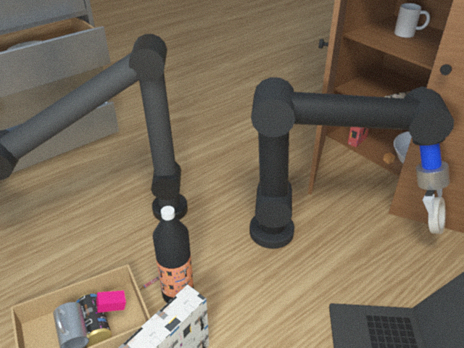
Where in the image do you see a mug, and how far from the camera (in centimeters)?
(70,325), 102.0 centimeters

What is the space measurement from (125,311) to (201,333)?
0.254 m

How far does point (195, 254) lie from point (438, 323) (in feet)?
2.209

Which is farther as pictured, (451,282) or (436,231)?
(436,231)

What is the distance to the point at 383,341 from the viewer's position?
1098 mm

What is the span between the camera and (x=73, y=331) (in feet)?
3.320

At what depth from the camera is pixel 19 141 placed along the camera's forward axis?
43.01 inches

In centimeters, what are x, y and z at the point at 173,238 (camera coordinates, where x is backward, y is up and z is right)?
(-104.3, -15.0, -13.7)

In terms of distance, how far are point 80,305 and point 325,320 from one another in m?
0.619

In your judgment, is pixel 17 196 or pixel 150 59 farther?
pixel 17 196

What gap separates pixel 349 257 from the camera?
1323 millimetres

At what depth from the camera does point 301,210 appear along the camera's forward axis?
4.848ft

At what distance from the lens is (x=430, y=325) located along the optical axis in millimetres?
1095

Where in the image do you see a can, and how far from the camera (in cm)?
(94, 320), 108.1 cm

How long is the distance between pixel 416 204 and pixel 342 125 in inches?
18.01

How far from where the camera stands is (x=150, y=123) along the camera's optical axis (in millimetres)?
1228

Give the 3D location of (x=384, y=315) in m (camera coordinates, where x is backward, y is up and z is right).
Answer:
(-1.154, -0.368, 0.396)

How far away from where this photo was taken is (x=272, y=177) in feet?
3.954

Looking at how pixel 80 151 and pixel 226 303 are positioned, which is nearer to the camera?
pixel 226 303
